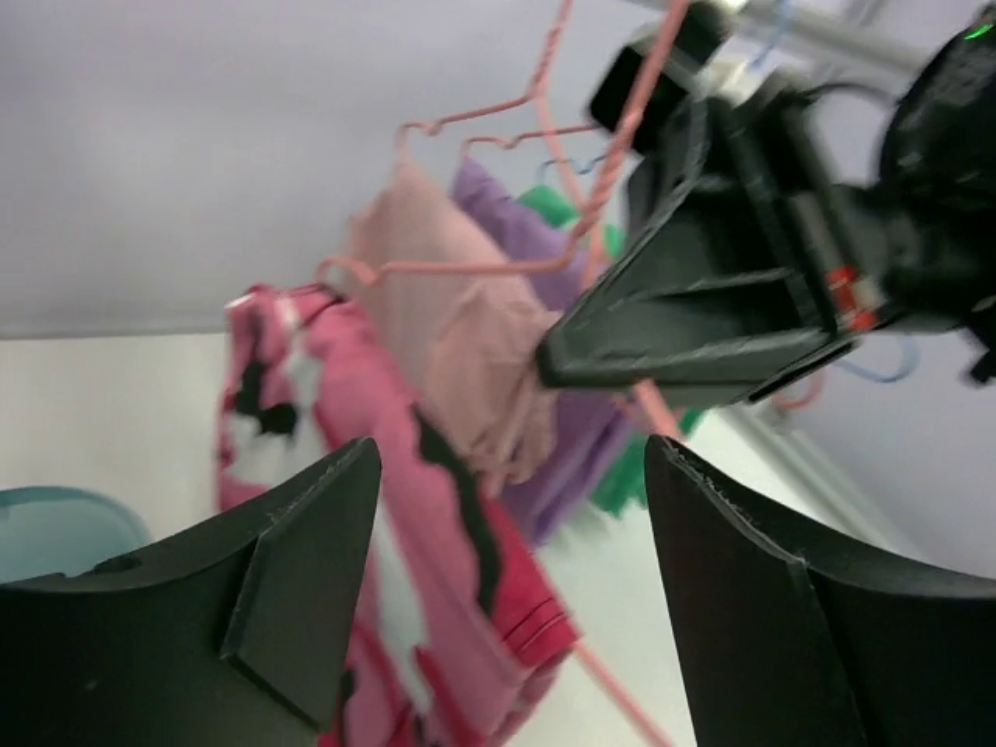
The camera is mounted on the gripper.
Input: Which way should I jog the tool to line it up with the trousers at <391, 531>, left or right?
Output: left
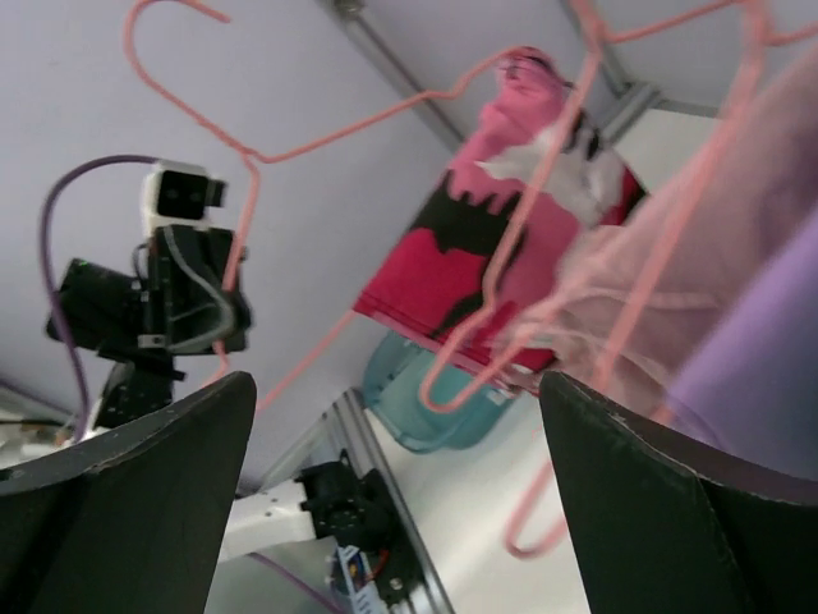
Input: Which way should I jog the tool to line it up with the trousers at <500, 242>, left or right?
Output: right
